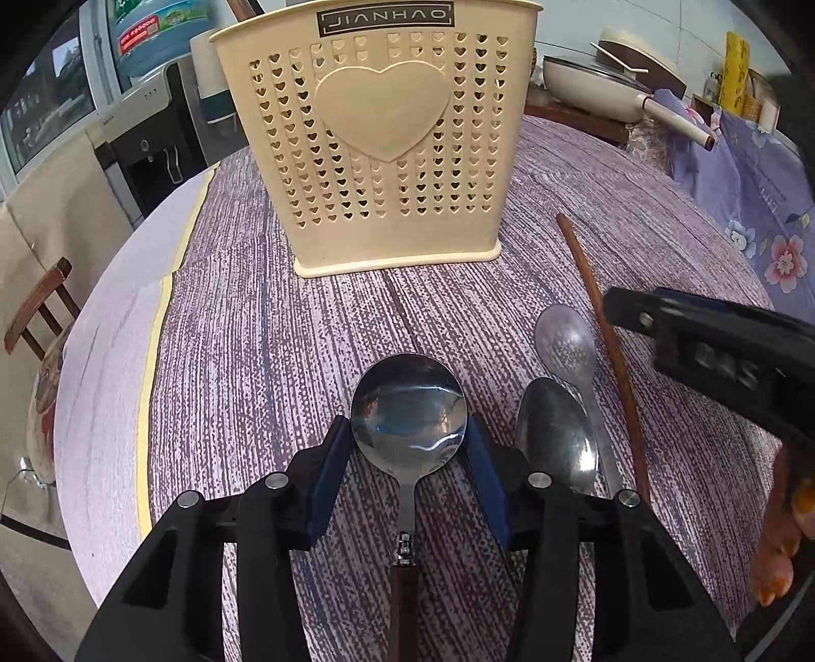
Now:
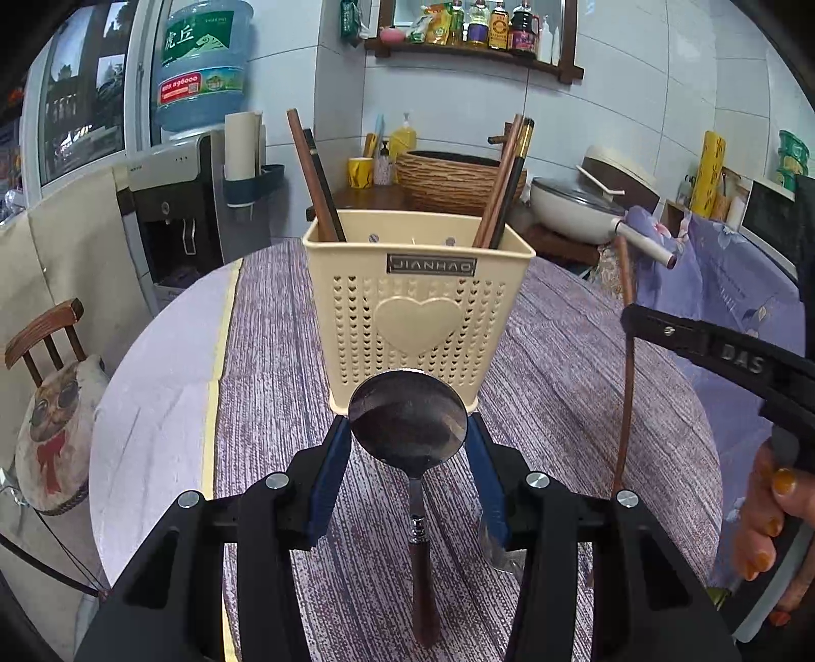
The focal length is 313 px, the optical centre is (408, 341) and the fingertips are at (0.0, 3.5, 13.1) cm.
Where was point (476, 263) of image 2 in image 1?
[453, 7]
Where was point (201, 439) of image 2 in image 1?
[147, 344]
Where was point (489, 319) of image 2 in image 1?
[493, 96]
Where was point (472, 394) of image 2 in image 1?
[492, 232]
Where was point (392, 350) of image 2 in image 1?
[355, 157]
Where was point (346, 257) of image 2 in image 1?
[262, 33]
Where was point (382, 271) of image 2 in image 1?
[314, 36]
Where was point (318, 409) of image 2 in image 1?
[280, 276]
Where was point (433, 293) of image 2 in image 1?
[397, 54]
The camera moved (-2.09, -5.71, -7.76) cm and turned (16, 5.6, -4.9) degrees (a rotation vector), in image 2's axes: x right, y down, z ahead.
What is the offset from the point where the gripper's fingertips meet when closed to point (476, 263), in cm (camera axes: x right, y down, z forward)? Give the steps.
Same point in image 1: (453, 7)
Lens distortion: too large to triangulate
Depth ~ 17.8 cm
Right of the camera ~ 4.0 cm
Down from the camera ~ -4.7 cm
Offset = (right, down, depth) - fingertips = (4.0, -4.7, 17.8) - (0.0, 3.5, 13.1) = (4.0, -8.2, 4.7) cm
Between the fingers? no
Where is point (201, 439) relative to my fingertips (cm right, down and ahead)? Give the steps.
Same point in image 1: (147, 344)
Lens distortion: too large to triangulate
Depth ~ 21.8 cm
Right of the camera ~ -17.9 cm
Down from the camera ~ 8.5 cm
Offset = (right, down, depth) - fingertips = (-17.9, 8.5, 21.8) - (0.0, 3.5, 13.1) = (-17.9, 5.0, 8.7) cm
Between the fingers? no
